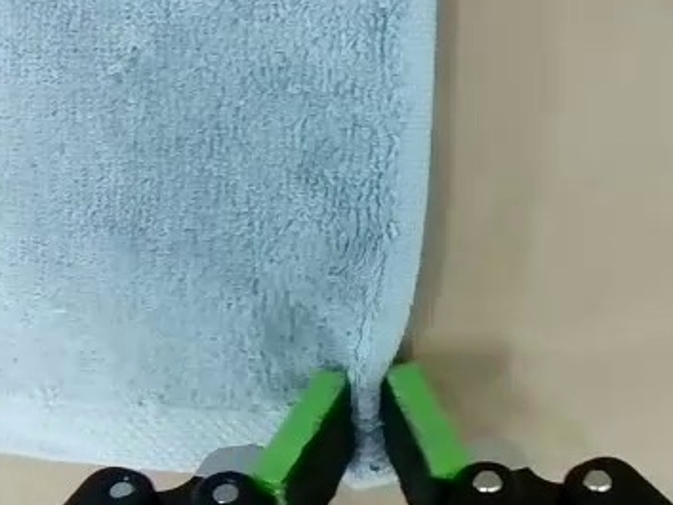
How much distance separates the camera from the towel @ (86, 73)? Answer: The depth is 13.5 centimeters.
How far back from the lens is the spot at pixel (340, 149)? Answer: It's about 13.9 centimeters away.
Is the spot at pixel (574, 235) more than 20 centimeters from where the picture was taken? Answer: No
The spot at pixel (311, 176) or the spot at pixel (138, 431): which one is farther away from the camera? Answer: That's the spot at pixel (138, 431).
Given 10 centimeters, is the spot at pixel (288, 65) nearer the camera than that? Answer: No
